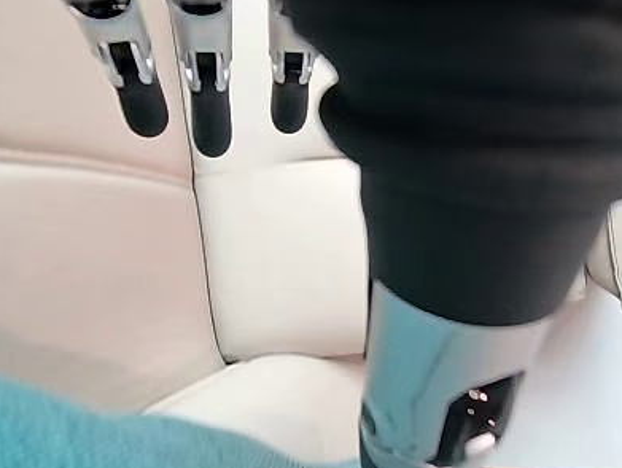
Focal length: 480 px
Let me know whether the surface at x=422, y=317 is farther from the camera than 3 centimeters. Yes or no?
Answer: Yes
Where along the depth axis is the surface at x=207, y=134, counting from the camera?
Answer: Roughly 17 centimeters from the viewpoint.
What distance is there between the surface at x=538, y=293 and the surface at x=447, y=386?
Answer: About 2 centimeters.
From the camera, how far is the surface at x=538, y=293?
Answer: Depth: 6 centimeters.
